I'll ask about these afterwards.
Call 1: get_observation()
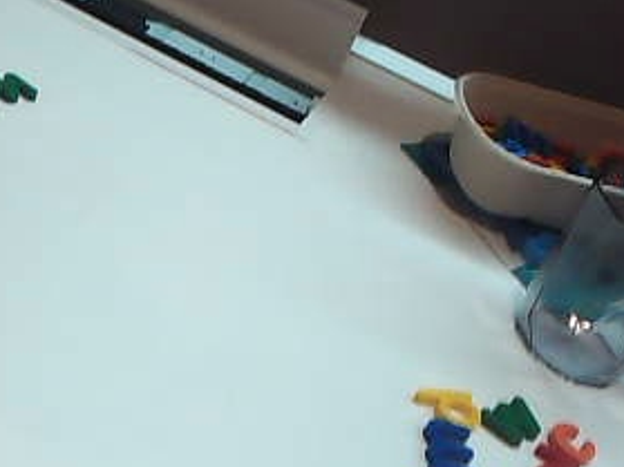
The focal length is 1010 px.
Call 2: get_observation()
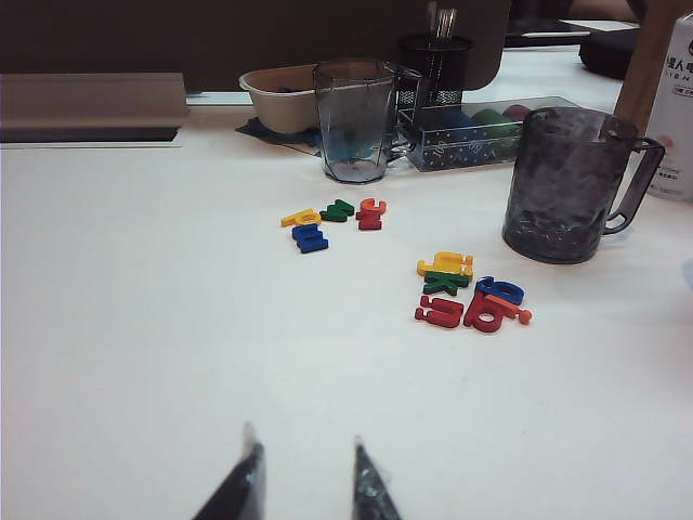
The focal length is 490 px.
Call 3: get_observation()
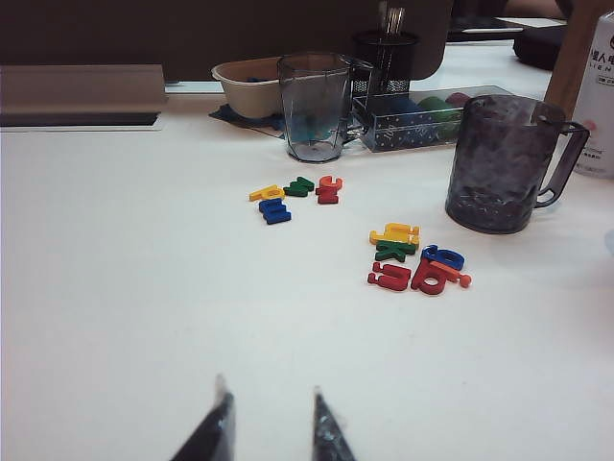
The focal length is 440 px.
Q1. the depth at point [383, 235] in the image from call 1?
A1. 625 mm

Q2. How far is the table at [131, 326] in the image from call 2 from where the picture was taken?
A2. 314 mm

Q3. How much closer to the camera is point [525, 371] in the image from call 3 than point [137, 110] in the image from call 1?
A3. 370 mm

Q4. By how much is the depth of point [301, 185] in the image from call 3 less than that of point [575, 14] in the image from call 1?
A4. 289 mm

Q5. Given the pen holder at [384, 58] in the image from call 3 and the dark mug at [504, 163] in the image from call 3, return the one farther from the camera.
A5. the pen holder

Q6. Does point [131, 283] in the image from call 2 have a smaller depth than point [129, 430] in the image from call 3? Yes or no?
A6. no

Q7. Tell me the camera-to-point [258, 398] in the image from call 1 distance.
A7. 481 mm

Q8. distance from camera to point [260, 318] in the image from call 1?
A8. 525 mm

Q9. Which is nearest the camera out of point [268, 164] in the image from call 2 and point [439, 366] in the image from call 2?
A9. point [439, 366] in the image from call 2

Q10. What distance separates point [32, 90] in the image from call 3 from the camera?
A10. 623 mm

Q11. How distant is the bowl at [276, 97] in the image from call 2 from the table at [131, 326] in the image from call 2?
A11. 307 mm

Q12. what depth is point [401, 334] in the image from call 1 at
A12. 559 mm

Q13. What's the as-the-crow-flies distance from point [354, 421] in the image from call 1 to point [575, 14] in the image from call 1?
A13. 369 mm

